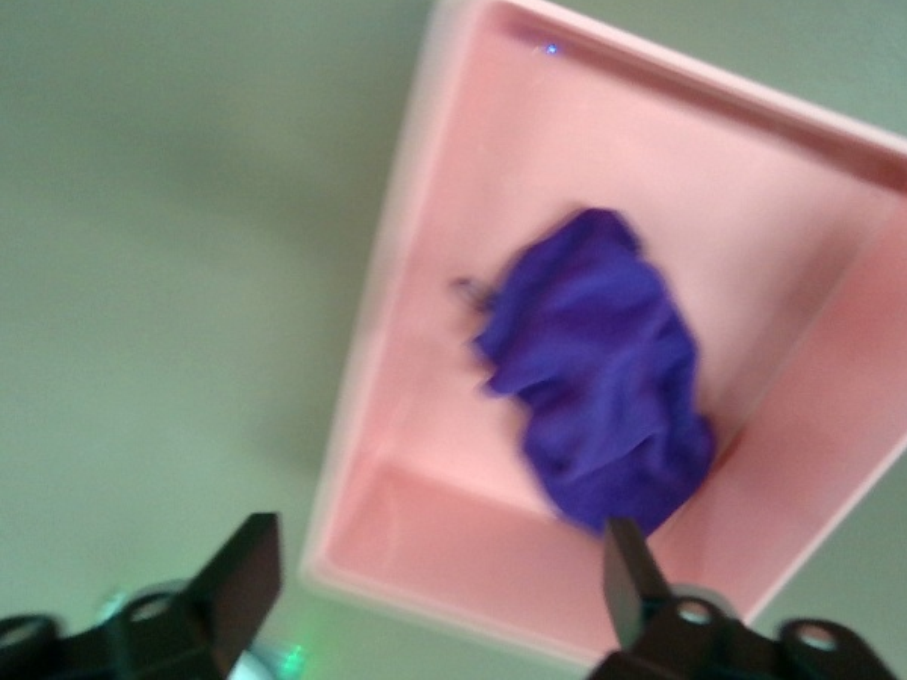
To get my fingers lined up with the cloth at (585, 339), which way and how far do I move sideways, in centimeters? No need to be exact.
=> Right by 7 cm.
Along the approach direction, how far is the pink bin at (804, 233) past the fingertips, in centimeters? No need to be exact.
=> 17 cm.
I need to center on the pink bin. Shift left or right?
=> Right.
